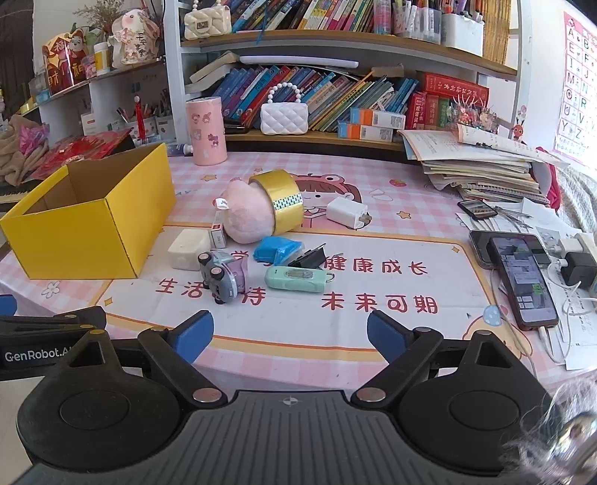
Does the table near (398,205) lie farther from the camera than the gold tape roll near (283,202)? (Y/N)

Y.

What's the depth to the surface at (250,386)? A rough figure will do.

0.23 m.

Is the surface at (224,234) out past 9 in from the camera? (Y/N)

Y.

